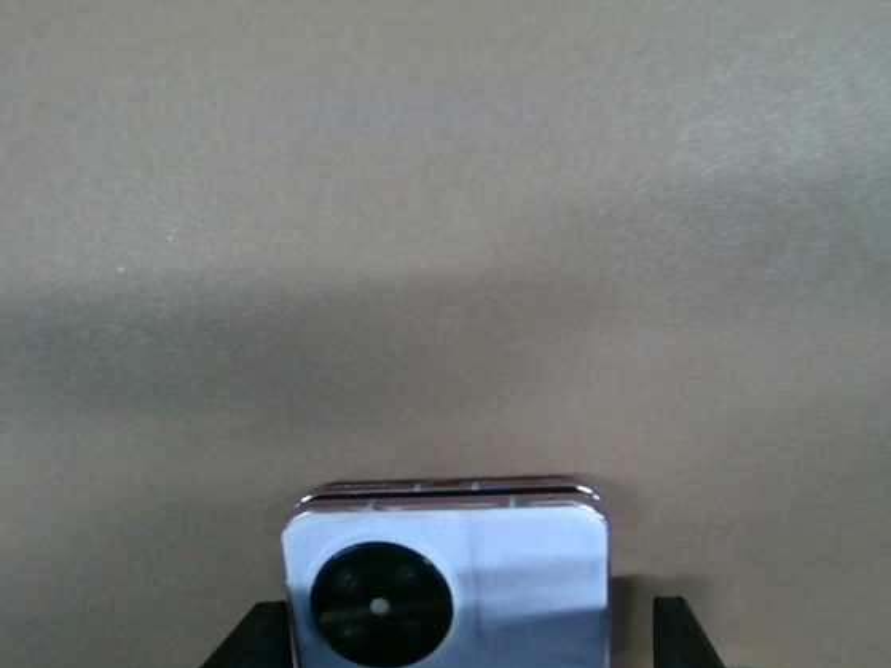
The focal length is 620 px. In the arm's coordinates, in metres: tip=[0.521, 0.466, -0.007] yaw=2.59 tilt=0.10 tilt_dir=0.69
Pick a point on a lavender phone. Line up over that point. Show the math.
Lavender phone: pixel (450, 598)
Where the gripper would land: (473, 609)
Offset right in the image ≈ -0.002 m
Offset up in the image ≈ 0.019 m
Image right, in the arm's axes = (cos(yaw), sin(yaw)) = (cos(2.59), sin(2.59)) = (-0.852, 0.524)
Image up, in the arm's axes = (-sin(yaw), cos(yaw)) = (-0.524, -0.852)
Move = offset right × image right + offset up × image up = -0.002 × (-0.852, 0.524) + 0.019 × (-0.524, -0.852) = (-0.008, -0.017) m
Goal = tip + move = (0.521, 0.466) + (-0.008, -0.017) = (0.513, 0.449) m
Distance to move = √((-0.008)² + (-0.017)²) = 0.019 m
Lined up before the move (within 0.02 m)? 0.019 < 0.02, so yes
